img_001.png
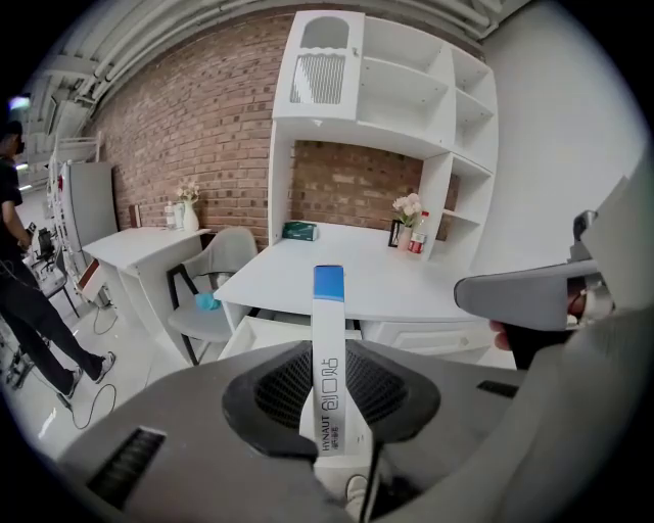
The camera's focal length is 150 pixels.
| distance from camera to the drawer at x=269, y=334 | 0.43 m |
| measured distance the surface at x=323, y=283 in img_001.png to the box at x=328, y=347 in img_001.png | 0.04 m |
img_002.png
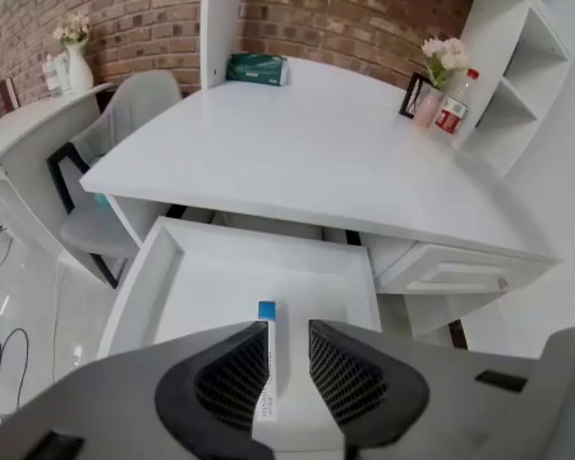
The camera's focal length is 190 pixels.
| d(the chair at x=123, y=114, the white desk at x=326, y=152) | 0.79 m |
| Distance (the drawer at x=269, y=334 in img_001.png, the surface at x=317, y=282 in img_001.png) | 0.42 m |
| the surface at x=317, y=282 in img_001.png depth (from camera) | 0.11 m |
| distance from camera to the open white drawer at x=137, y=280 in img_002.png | 0.22 m |
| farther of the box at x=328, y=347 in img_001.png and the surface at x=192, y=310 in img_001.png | the surface at x=192, y=310 in img_001.png |
